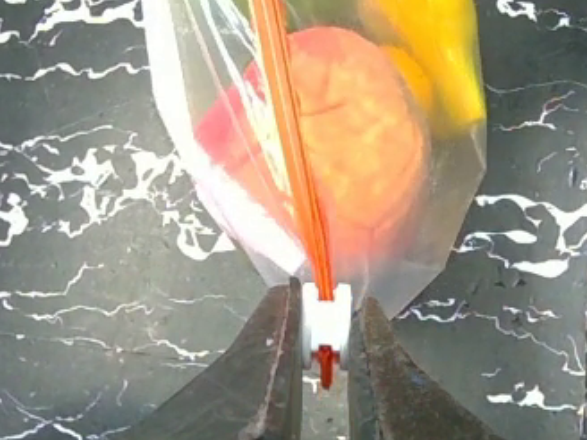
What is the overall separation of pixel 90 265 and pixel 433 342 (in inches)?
7.49

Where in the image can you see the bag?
[185,9]

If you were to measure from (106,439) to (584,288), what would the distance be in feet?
0.831

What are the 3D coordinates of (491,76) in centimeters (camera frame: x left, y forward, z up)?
(-10.5, 40.2, 7.6)

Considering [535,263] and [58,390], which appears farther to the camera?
[58,390]

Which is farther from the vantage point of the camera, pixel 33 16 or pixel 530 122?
pixel 33 16

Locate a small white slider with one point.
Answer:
(326, 317)

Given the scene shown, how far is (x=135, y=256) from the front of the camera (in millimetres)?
425

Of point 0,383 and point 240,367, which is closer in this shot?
point 240,367

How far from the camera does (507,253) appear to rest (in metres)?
0.381

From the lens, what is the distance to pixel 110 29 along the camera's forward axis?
46.1cm

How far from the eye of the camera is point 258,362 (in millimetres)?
104

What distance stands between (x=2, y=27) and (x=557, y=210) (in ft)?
1.124

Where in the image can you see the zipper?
(269,43)

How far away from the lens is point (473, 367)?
1.222 ft

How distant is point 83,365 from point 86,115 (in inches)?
5.58

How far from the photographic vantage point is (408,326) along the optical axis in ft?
1.259

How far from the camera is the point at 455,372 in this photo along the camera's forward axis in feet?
1.227

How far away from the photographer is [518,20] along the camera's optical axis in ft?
1.331

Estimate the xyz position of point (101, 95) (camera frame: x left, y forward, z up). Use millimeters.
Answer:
(110, 452, 72)
